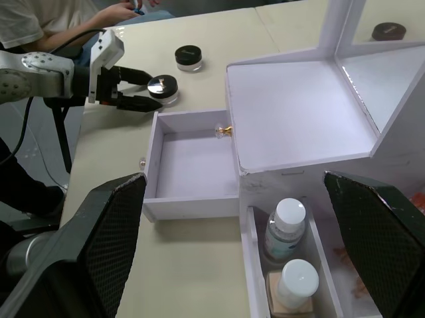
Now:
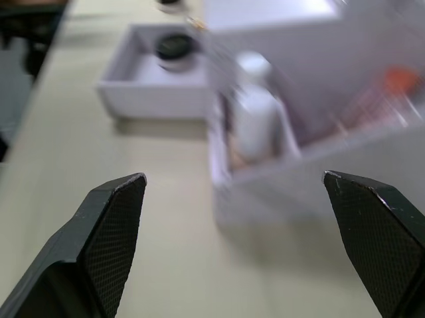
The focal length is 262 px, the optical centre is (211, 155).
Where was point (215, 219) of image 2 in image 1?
out of view
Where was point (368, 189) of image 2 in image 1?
on the gripper
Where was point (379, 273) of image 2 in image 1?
on the gripper
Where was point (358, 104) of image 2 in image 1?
hidden
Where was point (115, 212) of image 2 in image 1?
on the gripper
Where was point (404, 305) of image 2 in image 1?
on the gripper
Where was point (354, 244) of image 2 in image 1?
on the gripper
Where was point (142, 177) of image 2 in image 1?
on the gripper
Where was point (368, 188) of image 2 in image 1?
on the gripper
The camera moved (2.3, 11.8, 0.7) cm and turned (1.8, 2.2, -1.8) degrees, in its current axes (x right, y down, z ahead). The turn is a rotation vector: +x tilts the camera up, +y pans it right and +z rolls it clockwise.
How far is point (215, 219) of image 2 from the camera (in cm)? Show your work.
Same point in image 1: out of view, so can't triangulate
Depth ~ 24.8 cm
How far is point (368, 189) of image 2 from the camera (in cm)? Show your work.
Same point in image 1: it moves with the camera, so can't triangulate
Depth ~ 7.5 cm
